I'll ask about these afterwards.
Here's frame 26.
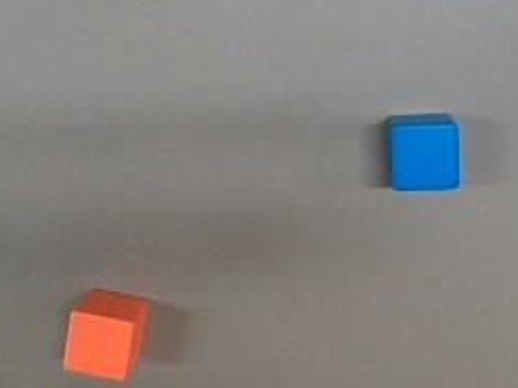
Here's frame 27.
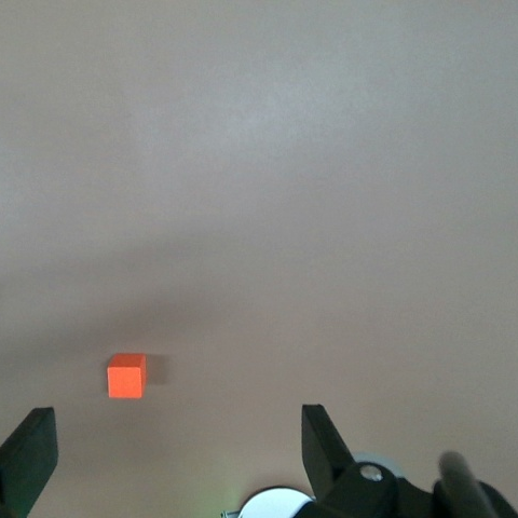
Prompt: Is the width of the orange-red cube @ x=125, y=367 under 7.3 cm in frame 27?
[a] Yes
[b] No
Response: a

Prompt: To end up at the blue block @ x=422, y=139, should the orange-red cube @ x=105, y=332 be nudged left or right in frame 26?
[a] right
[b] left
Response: a

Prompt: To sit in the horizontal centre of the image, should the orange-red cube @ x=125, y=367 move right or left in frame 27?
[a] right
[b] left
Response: a

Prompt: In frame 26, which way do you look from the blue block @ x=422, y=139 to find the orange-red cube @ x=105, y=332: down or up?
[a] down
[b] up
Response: a

